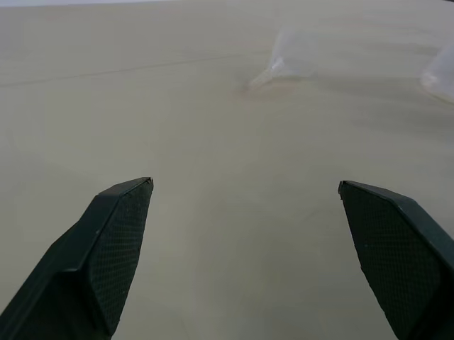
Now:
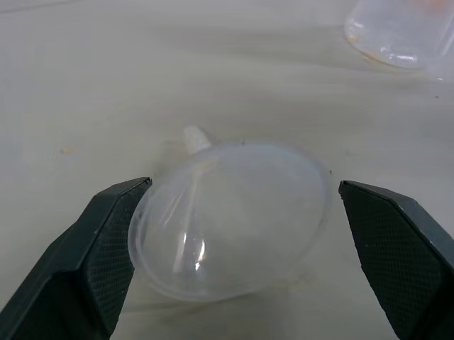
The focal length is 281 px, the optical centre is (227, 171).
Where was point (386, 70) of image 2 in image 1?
[453, 108]
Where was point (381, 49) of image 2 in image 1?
[450, 94]
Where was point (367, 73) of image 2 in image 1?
[434, 108]
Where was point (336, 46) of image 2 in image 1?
[412, 91]
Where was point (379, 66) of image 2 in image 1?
[446, 105]
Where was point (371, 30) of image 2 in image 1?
[443, 81]
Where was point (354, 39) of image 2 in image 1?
[427, 87]
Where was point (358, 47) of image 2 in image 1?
[430, 92]
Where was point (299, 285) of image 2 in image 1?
hidden
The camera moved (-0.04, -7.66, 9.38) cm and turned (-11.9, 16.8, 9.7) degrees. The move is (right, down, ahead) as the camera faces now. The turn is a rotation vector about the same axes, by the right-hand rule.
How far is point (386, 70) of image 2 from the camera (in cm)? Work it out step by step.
Match in image 1: (453, 108)
Lens distortion: small
Corrected for the turn = (453, 108) rotated by (11.9, -16.8, -9.7) degrees = (336, 30)
Disparity in x = 336 - 386 = -50 px
Pixels from centre = 336 - 227 = 109 px
Depth = (focal length * move right - pixels from centre * move ahead) / disparity = (281 * (-0.04) - 109 * 9.38) / (-50) = (-11.24 - 1022.42) / (-50) = -1033.66 / (-50) = 20.7 cm
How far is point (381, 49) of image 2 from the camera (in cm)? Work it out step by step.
Match in image 1: (450, 94)
Lens distortion: small
Corrected for the turn = (450, 94) rotated by (11.9, -16.8, -9.7) degrees = (333, 17)
Disparity in x = 333 - 381 = -48 px
Pixels from centre = 333 - 227 = 106 px
Depth = (focal length * move right - pixels from centre * move ahead) / disparity = (281 * (-0.04) - 106 * 9.38) / (-48) = (-11.24 - 994.28) / (-48) = -1005.52 / (-48) = 20.9 cm
